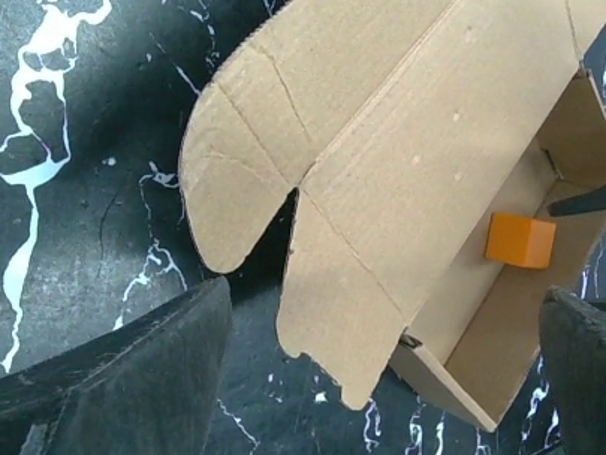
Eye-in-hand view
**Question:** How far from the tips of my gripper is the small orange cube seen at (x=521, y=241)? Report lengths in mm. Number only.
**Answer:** 212

